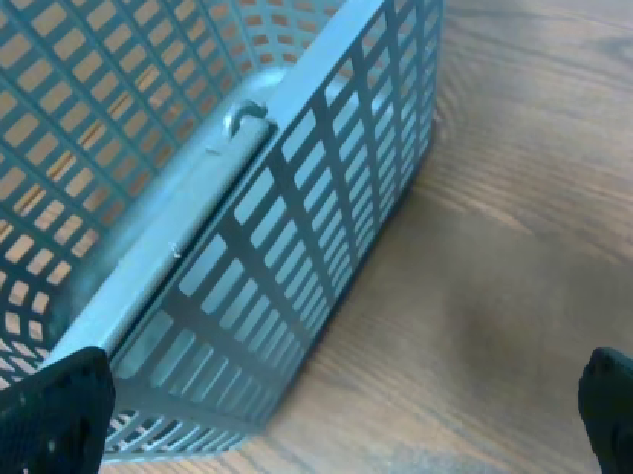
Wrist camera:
Input: How much further along its pointing direction must the tool tip go to reach the level of the basket at (144, 89)? No need to be exact.
Output: Approximately 38 cm.
Input: Sideways move to line up with the basket at (144, 89), please. No need to be exact.
Output: For the basket at (144, 89): 18 cm to the left.
